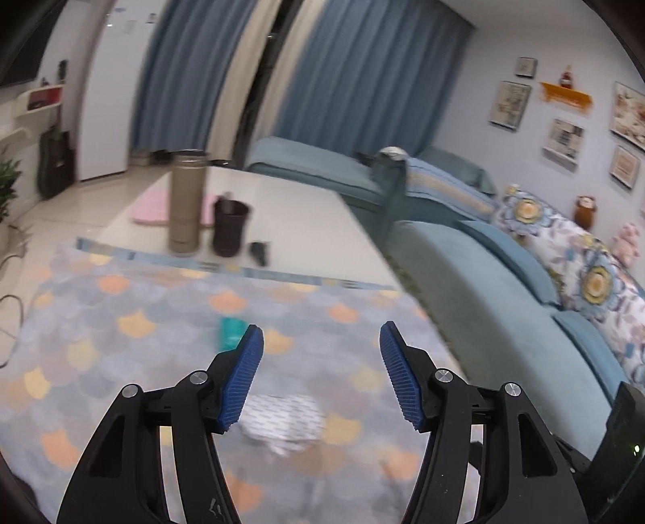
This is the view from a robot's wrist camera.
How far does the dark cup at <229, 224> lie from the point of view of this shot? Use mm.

408 millimetres

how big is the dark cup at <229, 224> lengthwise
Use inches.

4.2 inches

